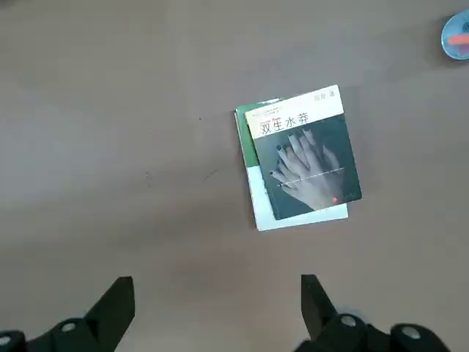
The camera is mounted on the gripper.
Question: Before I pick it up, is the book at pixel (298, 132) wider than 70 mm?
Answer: Yes

